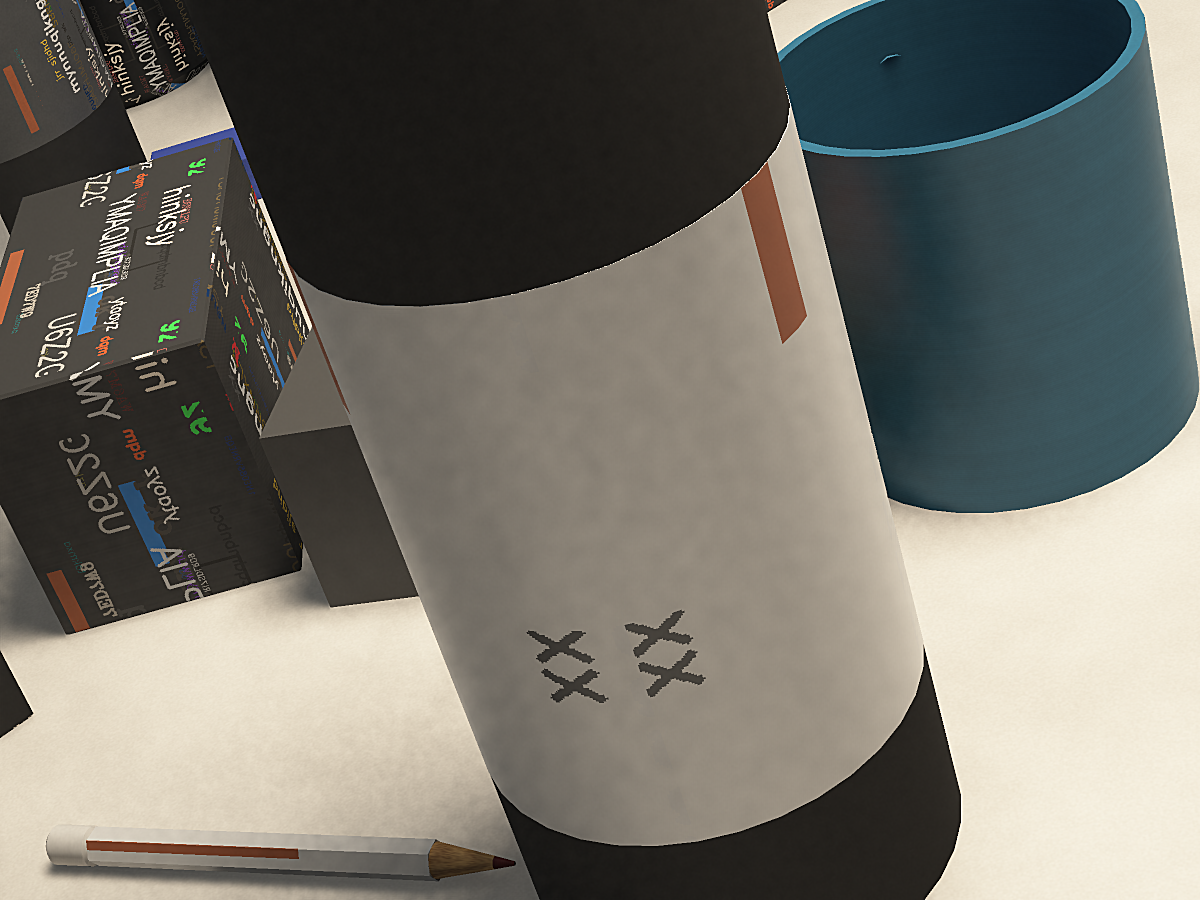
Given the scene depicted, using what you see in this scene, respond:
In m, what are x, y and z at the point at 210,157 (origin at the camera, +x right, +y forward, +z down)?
(-0.110, 0.639, -0.083)

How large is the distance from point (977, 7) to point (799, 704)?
22.3 centimetres

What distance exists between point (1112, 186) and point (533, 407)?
0.622 ft

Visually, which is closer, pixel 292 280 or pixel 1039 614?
pixel 1039 614

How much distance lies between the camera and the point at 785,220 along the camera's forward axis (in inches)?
14.22

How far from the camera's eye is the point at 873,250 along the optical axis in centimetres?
49.4

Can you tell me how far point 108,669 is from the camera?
0.571 m

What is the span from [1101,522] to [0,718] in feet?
0.885

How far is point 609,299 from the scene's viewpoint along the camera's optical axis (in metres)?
0.343

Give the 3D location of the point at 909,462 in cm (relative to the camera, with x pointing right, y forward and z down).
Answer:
(7.2, 52.7, 0.3)

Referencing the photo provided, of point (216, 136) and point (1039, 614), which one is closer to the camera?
point (1039, 614)

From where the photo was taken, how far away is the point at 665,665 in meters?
0.380

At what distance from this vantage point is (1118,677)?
467 mm

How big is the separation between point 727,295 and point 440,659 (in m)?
0.206

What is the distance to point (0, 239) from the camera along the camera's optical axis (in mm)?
736

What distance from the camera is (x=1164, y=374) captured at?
1.707ft

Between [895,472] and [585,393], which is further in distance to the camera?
[895,472]
